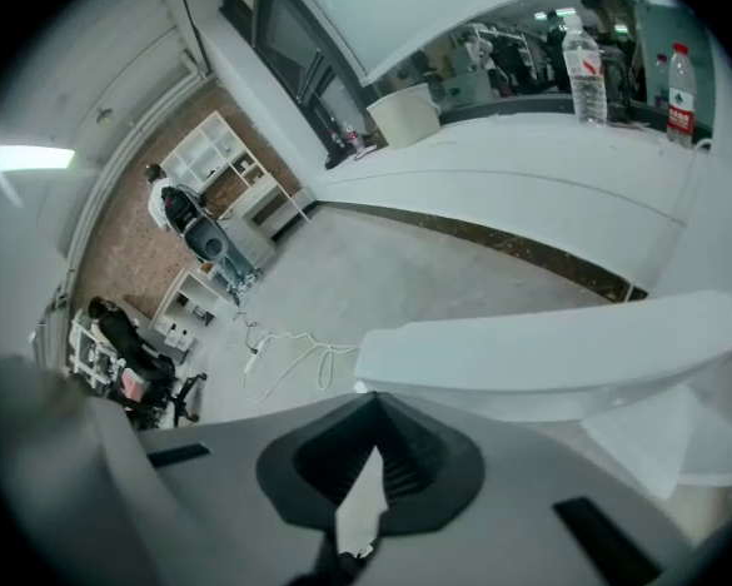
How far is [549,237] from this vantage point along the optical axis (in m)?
0.357

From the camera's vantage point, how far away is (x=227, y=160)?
5.871 ft

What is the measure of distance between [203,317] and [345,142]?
10.734 feet

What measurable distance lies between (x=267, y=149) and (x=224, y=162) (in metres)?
0.588

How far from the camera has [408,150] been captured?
58.9 centimetres

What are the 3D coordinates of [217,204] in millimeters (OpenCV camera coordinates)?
(-1950, -1156, 2010)

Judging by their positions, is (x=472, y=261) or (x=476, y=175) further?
(x=472, y=261)

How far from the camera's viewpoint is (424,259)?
0.743 meters

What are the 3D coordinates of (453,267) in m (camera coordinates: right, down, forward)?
(0.316, -0.095, 0.638)

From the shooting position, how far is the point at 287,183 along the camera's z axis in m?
2.362

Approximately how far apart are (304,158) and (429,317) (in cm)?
184.5

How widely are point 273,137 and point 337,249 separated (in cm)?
174.4

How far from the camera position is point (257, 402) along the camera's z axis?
76.4 centimetres

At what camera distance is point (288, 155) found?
1845mm

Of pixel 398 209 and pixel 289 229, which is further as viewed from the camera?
pixel 289 229

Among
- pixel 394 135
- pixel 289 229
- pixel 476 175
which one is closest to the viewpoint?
pixel 476 175

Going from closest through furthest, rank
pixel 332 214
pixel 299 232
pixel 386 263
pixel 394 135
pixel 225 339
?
pixel 394 135 < pixel 386 263 < pixel 225 339 < pixel 332 214 < pixel 299 232

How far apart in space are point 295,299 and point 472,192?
1.054m

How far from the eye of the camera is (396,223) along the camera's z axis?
3.457 feet

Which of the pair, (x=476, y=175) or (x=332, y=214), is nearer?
(x=476, y=175)

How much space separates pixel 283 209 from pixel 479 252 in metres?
2.633

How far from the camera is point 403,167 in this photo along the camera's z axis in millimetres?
666

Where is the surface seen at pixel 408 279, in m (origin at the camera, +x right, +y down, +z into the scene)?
(0.165, -0.052, 0.720)
